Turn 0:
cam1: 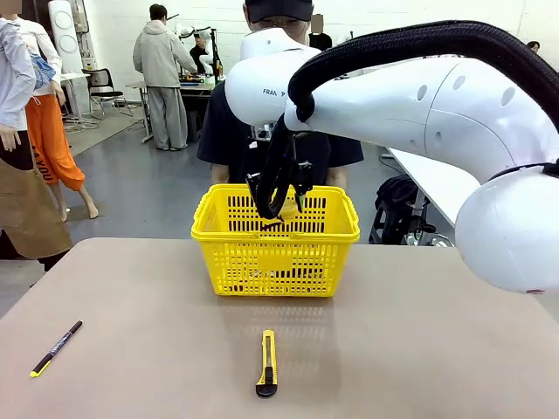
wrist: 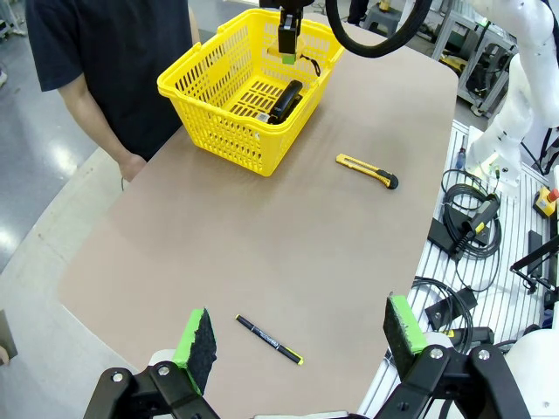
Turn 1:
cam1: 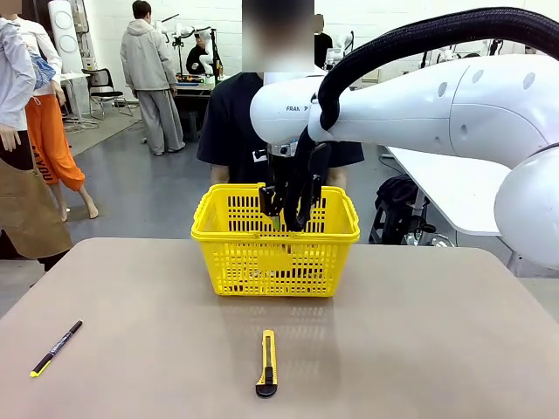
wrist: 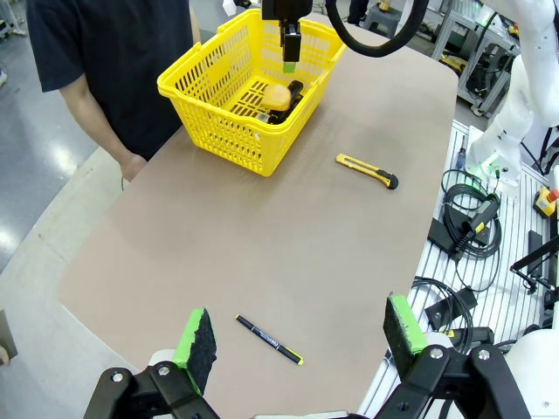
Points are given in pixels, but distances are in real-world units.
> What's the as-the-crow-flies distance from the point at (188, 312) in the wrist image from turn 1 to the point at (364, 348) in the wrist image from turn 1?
30.6cm
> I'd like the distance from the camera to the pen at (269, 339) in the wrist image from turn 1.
48.7cm
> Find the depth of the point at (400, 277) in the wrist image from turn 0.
55.8cm
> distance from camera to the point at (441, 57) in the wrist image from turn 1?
206.6cm
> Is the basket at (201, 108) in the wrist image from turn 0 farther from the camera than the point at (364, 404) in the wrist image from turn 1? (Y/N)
N
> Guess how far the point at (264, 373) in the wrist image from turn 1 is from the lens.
46.8cm
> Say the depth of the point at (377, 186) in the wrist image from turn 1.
64.9cm
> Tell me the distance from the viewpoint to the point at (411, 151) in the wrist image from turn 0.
70.5cm
